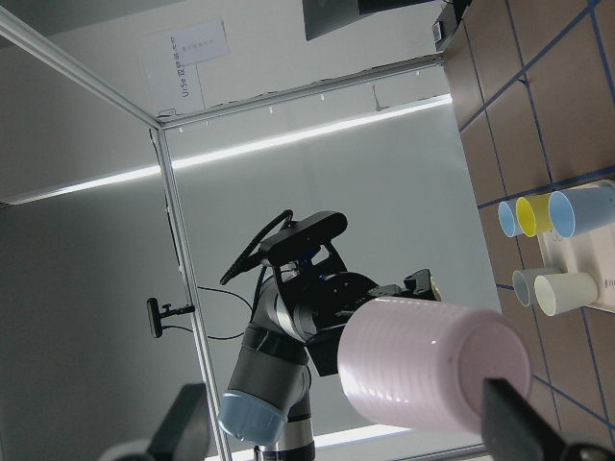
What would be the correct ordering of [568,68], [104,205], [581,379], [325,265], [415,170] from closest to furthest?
[325,265], [568,68], [581,379], [415,170], [104,205]

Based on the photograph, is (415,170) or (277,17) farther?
(277,17)

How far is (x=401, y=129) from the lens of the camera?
2.474 m

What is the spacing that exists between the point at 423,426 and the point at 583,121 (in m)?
0.685

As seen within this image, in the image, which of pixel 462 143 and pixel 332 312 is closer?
pixel 332 312

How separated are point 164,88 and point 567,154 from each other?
2498mm

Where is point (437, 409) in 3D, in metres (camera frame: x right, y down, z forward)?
(0.064, 0.090, 0.225)

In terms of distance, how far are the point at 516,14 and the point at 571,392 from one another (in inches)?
32.05

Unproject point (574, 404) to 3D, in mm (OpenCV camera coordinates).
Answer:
(595, 393, 1000)

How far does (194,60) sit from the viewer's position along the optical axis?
2.758 metres

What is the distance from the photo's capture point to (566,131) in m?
0.786

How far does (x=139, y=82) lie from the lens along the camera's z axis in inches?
109.14

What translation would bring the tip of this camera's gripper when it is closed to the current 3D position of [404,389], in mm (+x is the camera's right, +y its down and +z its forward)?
(39, 28, 80)

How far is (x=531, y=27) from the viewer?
82.0cm

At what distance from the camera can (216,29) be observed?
9.043ft

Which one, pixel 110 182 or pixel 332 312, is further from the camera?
pixel 110 182

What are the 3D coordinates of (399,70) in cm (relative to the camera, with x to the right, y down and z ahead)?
(28.1, -50.2, 140.2)

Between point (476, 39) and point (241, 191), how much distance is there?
1.654 meters

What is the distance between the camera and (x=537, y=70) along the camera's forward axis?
0.835 m

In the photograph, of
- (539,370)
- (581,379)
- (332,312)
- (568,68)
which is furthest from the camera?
(539,370)

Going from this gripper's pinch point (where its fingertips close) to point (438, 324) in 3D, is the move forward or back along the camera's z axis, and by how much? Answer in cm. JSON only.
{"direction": "forward", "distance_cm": 8.1}

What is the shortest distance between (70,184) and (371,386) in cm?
284.0

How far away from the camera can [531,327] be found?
114.2cm

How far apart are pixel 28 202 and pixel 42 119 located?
51.0 centimetres

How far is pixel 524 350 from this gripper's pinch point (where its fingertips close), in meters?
0.129

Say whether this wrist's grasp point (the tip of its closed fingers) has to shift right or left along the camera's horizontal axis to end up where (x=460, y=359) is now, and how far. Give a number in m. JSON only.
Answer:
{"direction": "right", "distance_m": 0.065}

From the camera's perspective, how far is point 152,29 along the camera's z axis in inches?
109.54
